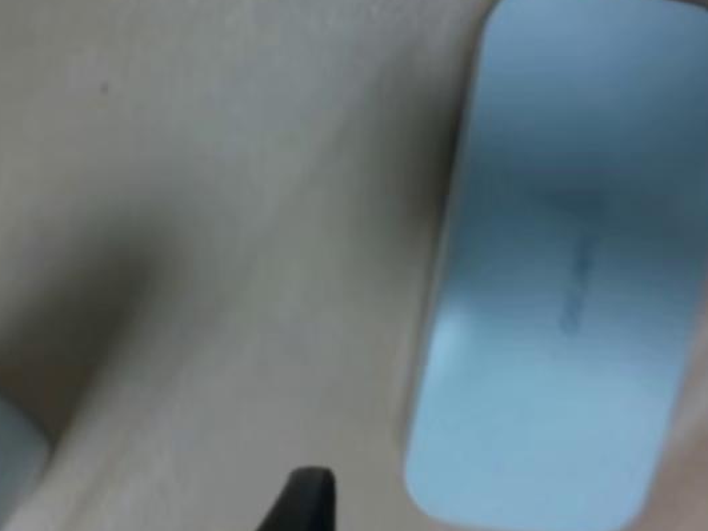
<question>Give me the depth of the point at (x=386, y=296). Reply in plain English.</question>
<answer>The point at (x=386, y=296) sits 21.1 centimeters from the camera.</answer>
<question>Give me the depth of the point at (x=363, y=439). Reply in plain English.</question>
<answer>The point at (x=363, y=439) is at a depth of 21.9 centimeters.</answer>
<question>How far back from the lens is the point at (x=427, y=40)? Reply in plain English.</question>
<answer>Seen from the camera, the point at (x=427, y=40) lies at a depth of 19.8 centimeters.</answer>
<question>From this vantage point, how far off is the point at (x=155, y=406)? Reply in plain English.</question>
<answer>The point at (x=155, y=406) appears at a camera distance of 21.4 centimeters.</answer>
